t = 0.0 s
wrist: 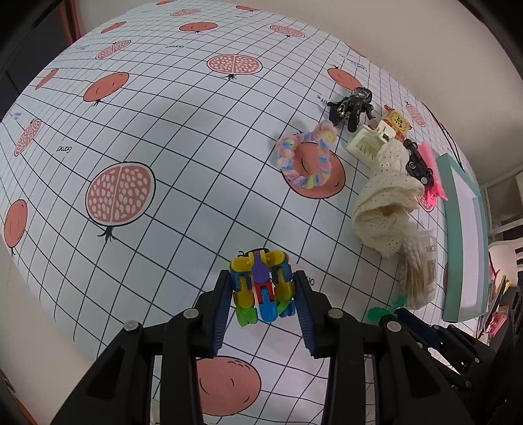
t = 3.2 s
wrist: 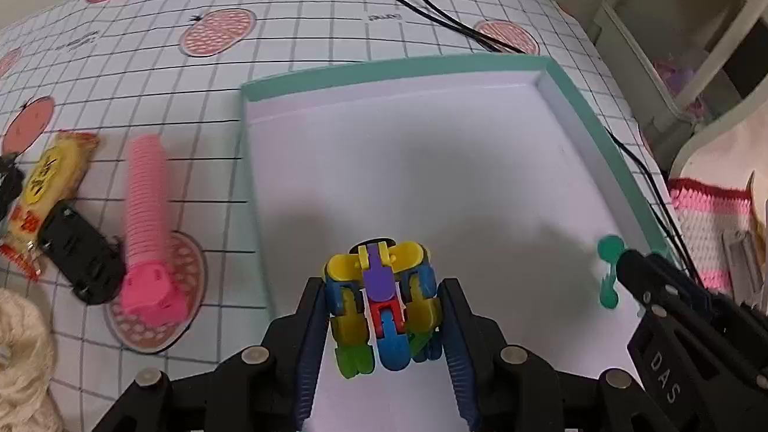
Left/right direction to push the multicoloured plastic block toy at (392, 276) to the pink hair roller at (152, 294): left.
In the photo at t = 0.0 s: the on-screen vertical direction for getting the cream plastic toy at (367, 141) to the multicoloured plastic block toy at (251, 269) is down
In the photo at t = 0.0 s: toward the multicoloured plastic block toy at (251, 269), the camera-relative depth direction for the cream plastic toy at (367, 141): closer
